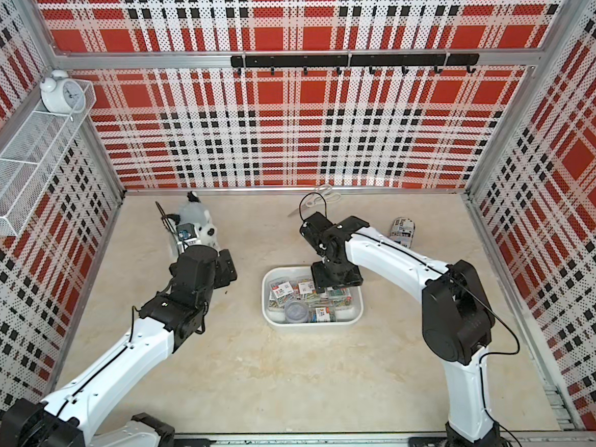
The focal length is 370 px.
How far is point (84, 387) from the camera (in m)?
0.454
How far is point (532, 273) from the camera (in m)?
0.998
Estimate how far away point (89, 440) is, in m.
0.440
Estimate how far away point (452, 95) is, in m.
1.028
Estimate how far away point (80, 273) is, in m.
1.052
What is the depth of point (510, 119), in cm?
103.8
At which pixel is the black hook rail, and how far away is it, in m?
(336, 61), 0.904 m
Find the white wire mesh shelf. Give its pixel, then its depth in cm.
(3, 204), 69.5 cm
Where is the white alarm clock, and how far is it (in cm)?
(59, 94), 81.1 cm
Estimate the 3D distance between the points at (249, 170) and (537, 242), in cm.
85.4
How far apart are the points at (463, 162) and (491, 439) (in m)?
0.826
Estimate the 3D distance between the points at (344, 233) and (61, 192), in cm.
75.1
